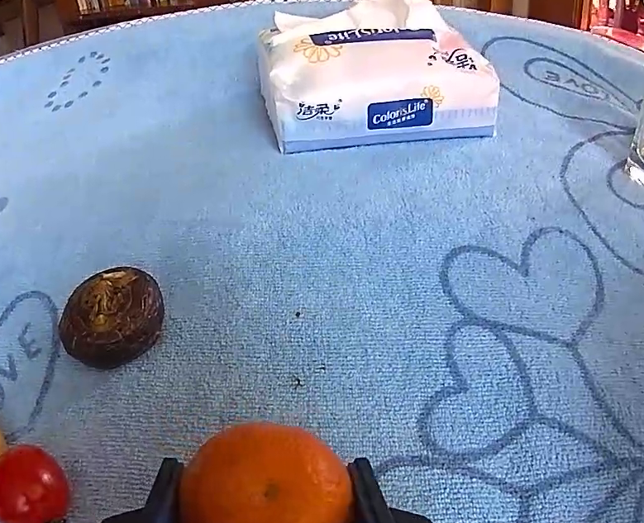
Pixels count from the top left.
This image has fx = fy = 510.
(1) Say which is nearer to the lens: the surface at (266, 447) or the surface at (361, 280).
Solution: the surface at (266, 447)
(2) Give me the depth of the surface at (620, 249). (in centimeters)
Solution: ~21.0 centimeters
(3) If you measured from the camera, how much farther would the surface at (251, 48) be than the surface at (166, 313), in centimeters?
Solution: ~17.0 centimeters
